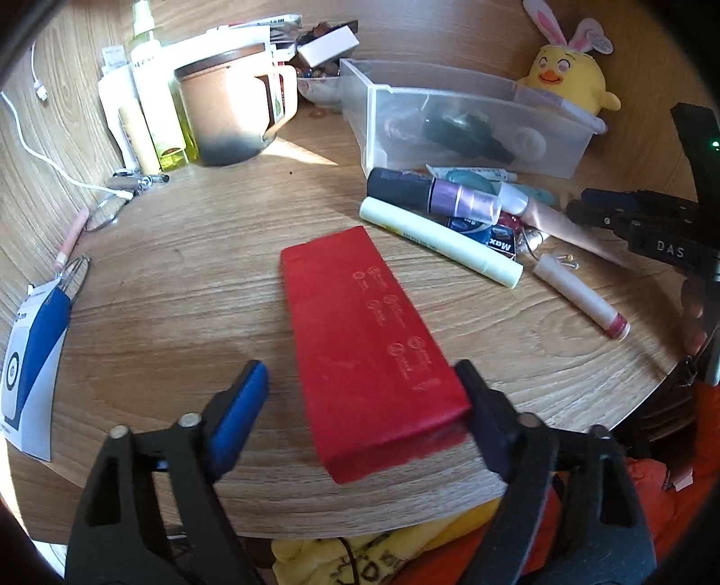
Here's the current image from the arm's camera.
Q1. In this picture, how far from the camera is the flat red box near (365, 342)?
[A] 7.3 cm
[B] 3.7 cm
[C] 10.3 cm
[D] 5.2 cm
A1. [C] 10.3 cm

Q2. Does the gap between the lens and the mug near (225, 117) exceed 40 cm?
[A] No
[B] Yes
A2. [A] No

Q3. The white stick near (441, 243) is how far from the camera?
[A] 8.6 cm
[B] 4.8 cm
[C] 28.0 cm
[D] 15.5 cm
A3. [D] 15.5 cm

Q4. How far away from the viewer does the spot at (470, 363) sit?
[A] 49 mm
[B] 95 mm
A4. [B] 95 mm

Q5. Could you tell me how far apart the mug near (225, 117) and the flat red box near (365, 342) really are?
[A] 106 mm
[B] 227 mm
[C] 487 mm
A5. [B] 227 mm

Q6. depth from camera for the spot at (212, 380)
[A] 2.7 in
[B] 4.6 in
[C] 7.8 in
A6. [B] 4.6 in

